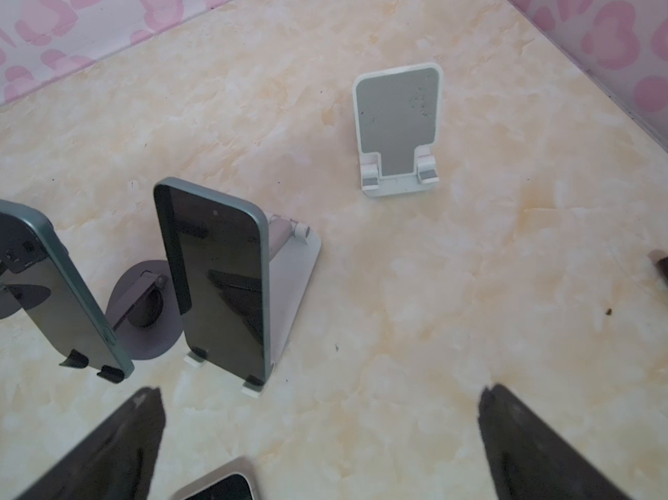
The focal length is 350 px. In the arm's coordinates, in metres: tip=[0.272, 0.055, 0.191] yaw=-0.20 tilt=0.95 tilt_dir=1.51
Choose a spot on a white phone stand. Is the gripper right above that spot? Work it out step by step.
White phone stand: at (297, 274)
Where the gripper would land: (363, 399)
Gap right in the picture ≈ -0.050 m
Gap up in the picture ≈ 0.089 m
Picture right, in the arm's axes = (cos(yaw), sin(yaw)) = (cos(-0.20), sin(-0.20)) = (0.980, -0.199)
Picture up, in the arm's axes = (-sin(yaw), cos(yaw)) = (0.199, 0.980)
Move = gap right × picture right + gap up × picture up = -0.050 × (0.980, -0.199) + 0.089 × (0.199, 0.980) = (-0.031, 0.097) m
Goal = tip + move = (0.272, 0.055) + (-0.031, 0.097) = (0.241, 0.152) m
Distance to move = √((-0.031)² + 0.097²) = 0.102 m
Lined up (within 0.02 m)? 0.102 ≥ 0.02, so no
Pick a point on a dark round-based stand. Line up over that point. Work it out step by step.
Dark round-based stand: at (146, 317)
Where the gripper would land: (363, 399)
Gap right in the picture ≈ -0.185 m
Gap up in the picture ≈ 0.061 m
Picture right, in the arm's axes = (cos(yaw), sin(yaw)) = (cos(-0.20), sin(-0.20)) = (0.980, -0.199)
Picture up, in the arm's axes = (-sin(yaw), cos(yaw)) = (0.199, 0.980)
Move = gap right × picture right + gap up × picture up = -0.185 × (0.980, -0.199) + 0.061 × (0.199, 0.980) = (-0.169, 0.097) m
Goal = tip + move = (0.272, 0.055) + (-0.169, 0.097) = (0.103, 0.152) m
Distance to move = √((-0.169)² + 0.097²) = 0.195 m
Lined up before the move (within 0.02 m)? 0.195 ≥ 0.02, so no
